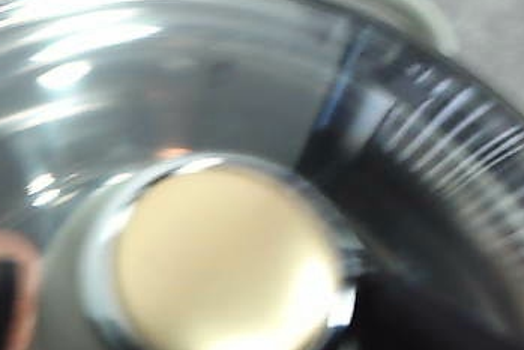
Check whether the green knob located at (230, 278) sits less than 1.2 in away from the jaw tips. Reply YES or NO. YES
